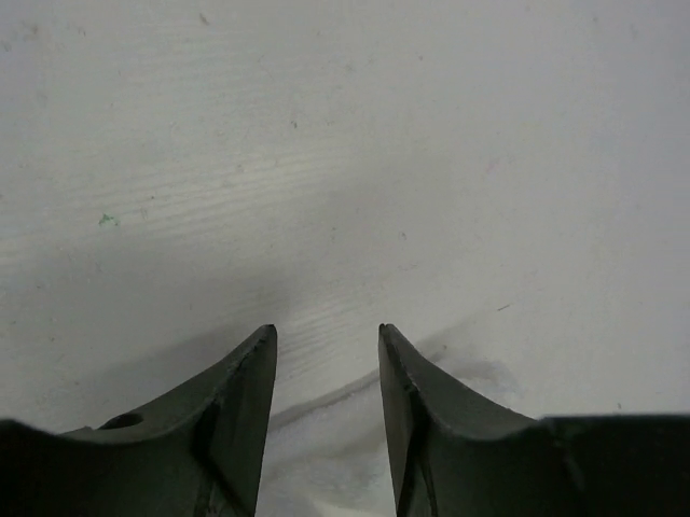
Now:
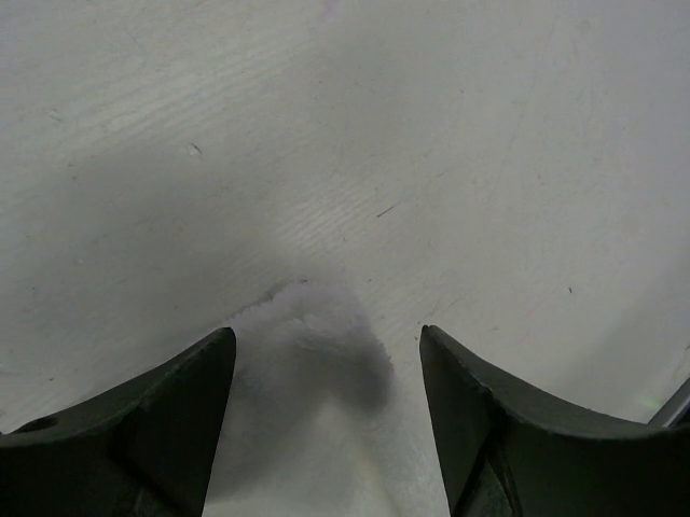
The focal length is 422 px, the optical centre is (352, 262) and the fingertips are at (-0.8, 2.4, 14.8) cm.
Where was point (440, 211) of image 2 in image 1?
[536, 316]
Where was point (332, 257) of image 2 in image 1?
[465, 334]
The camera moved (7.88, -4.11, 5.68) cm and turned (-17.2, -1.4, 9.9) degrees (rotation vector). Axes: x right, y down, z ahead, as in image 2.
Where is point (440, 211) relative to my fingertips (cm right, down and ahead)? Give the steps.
In image 1: (536, 316)
Lens distortion: small
Without the rotation = (536, 316) rotated by (17.2, 1.4, -9.9) degrees = (548, 154)
Shift in x = 548 - 440 = 108 px
Pixels from centre = 548 - 352 = 196 px
Depth = (focal length × move right - pixels from centre × move ahead) / shift = (422 × 7.88 - 196 × 5.68) / 108 = (3325.36 - 1113.28) / 108 = 2212.08 / 108 = 20.5 cm
Right of the camera = (x - centre x) × depth / focal length = (440 - 352) × 20.5 / 422 = 4.3 cm
Down from the camera = (y - centre y) × depth / focal length = (211 - 262) × 20.5 / 422 = -2.5 cm
Offset = (right, down, depth) - fingertips = (4.3, -2.5, 20.5) - (-0.8, 2.4, 14.8) = (5.1, -4.9, 5.7) cm
Would the fingertips close on that exact spot? no
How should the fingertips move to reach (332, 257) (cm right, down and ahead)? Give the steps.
In image 1: (465, 334)
Lens distortion: small
Without the rotation = (465, 334) rotated by (17.2, 1.4, -9.9) degrees = (476, 185)
Shift in x = 476 - 332 = 144 px
Pixels from centre = 476 - 352 = 124 px
Depth = (focal length × move right - pixels from centre × move ahead) / shift = (422 × 7.88 - 124 × 5.68) / 144 = (3325.36 - 704.32) / 144 = 2621.04 / 144 = 18.2 cm
Right of the camera = (x - centre x) × depth / focal length = (332 - 352) × 18.2 / 422 = -0.9 cm
Down from the camera = (y - centre y) × depth / focal length = (257 - 262) × 18.2 / 422 = -0.2 cm
Offset = (right, down, depth) - fingertips = (-0.9, -0.2, 18.2) - (-0.8, 2.4, 14.8) = (-0.1, -2.6, 3.4) cm
Would the fingertips close on that exact spot? no
